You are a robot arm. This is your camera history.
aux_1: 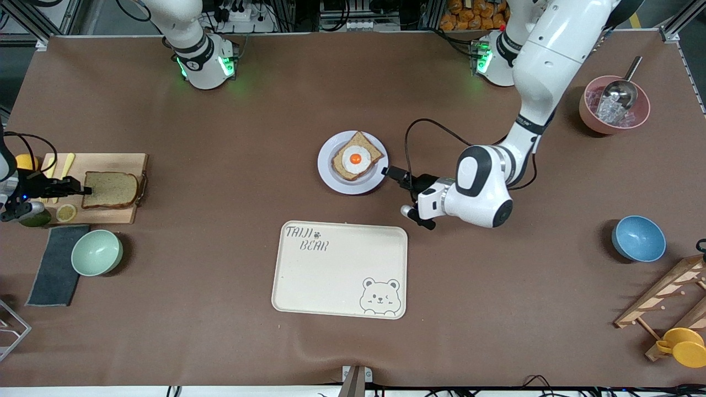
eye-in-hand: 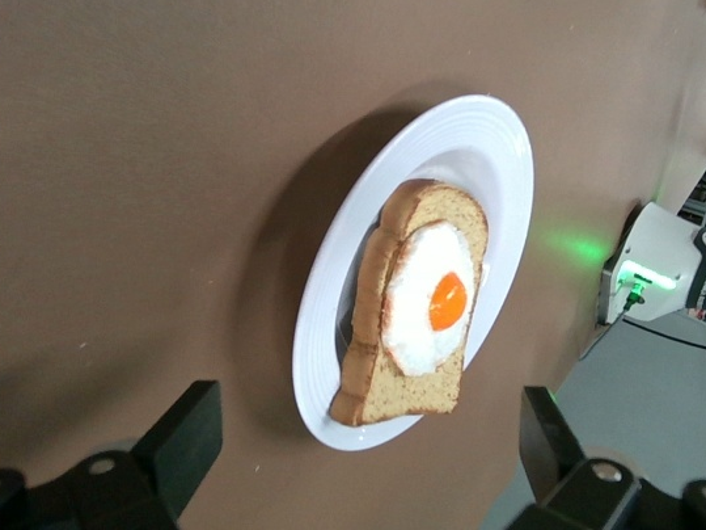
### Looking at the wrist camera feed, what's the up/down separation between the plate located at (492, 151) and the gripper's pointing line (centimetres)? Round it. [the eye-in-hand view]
Up by 9cm.

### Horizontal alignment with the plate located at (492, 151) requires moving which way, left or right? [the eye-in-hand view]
Right.

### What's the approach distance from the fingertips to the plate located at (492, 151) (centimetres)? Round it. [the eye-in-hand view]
Around 15cm.

